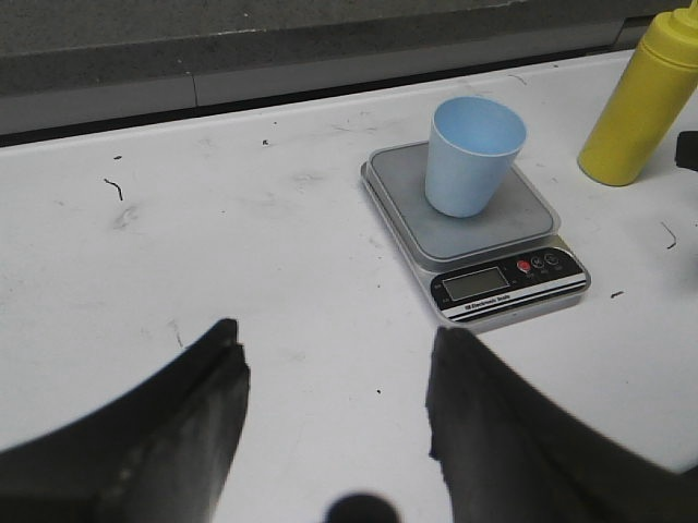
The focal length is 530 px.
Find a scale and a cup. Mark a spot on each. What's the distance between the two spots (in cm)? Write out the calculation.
Scale: at (497, 267), depth: about 45.9 cm
Cup: at (478, 135), depth: about 45.8 cm
Offset in the image plane: about 11.4 cm
Depth offset = 45.9 - 45.8 = 0.1 cm
Distance = sqrt(offset in the image plane^2 + depth offset^2) = sqrt(11.4^2 + 0.1^2) = 11.4 cm
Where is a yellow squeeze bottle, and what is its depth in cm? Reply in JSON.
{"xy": [658, 82], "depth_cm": 49.4}
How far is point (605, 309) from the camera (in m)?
0.468
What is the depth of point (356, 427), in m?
0.379
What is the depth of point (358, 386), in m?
0.399
